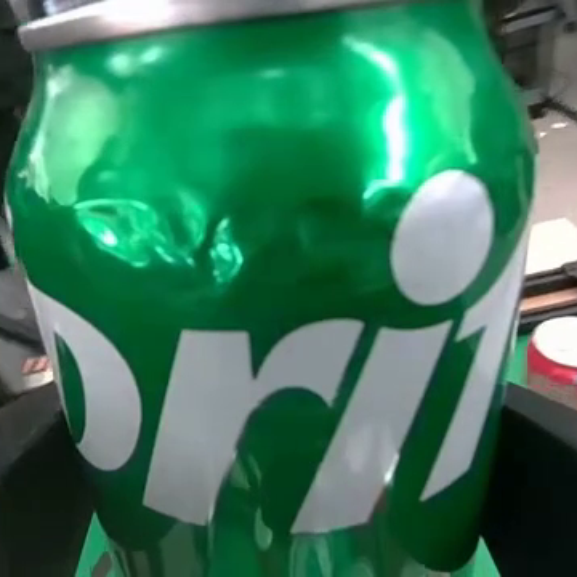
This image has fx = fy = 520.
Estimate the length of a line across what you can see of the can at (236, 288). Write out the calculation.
Actual size ≈ 6.0 cm
Edges: (29, 288), (520, 288)
Apparent size = 520 - 29 = 491 px
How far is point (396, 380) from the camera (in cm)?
5.7
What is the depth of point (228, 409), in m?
0.058
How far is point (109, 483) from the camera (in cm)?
6.9
